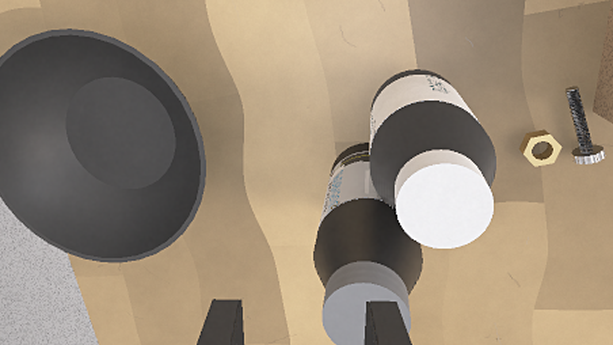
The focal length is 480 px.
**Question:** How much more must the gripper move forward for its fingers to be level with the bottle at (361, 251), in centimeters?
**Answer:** roughly 5.8 cm

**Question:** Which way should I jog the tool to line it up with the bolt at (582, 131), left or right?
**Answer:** right

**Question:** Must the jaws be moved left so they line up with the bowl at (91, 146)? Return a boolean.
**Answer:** true

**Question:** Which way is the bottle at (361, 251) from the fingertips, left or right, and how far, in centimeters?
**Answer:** right by 2.1 cm

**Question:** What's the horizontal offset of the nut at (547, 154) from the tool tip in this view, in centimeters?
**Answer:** right by 12.8 cm

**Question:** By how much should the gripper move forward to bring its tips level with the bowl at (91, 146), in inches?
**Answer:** roughly 7.1 in

